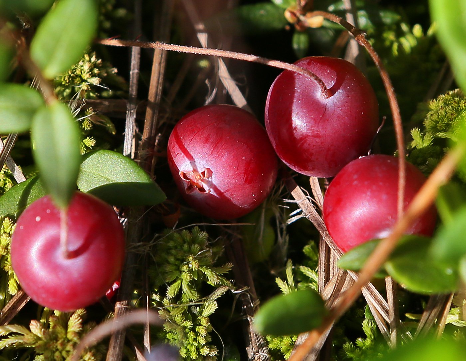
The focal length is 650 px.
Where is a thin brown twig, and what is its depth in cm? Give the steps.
Pixel: (218, 54)
Opposite edges: (97, 39), (323, 82)
Size in the image = √((323 − 97)² + (82 − 39)²) = 230 px
True size ≈ 2.3 cm
Depth = focal length × true size / size in the image = 650 × 2.3 / 230 = 6.5 cm
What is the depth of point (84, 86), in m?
0.075
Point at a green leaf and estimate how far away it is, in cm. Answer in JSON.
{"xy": [57, 151], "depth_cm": 5.3}
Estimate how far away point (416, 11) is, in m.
0.089
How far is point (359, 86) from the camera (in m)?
0.068
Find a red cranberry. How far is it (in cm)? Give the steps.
Pixel: (321, 117)
Opposite edges: (295, 169), (349, 62)
Size in the image = √((349 − 295)² + (169 − 62)²) = 120 px
True size ≈ 1.3 cm
Depth = focal length × true size / size in the image = 650 × 1.3 / 120 = 7.0 cm
